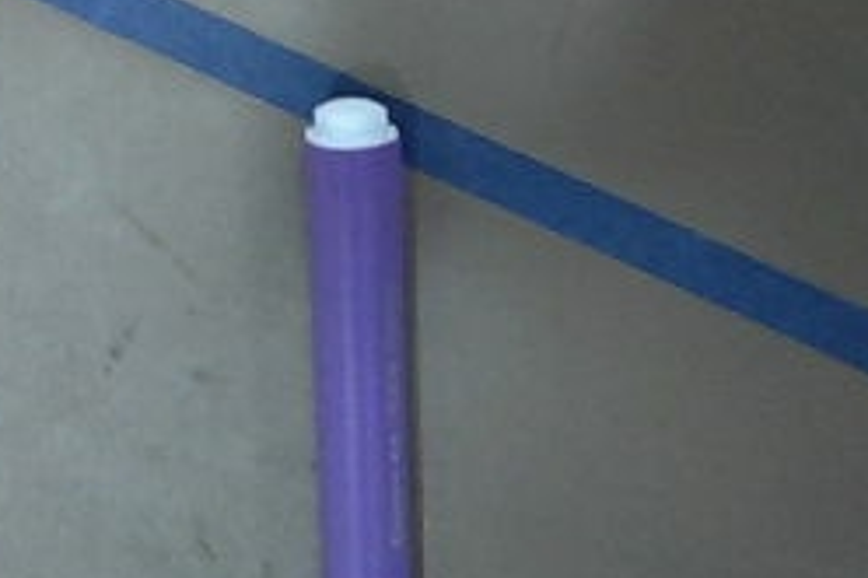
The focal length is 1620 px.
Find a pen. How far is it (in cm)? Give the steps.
Position in the image: (351, 162)
Edge pixels: (320, 484), (408, 481)
Apparent size = sqrt((408 - 320)^2 + (484 - 481)^2) = 88 px
Actual size ≈ 1.5 cm
Depth = focal length * actual size / apparent size = 1620 * 1.5 / 88 = 27.6 cm
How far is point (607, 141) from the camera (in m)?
0.270
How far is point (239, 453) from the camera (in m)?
0.284
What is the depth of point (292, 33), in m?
0.270
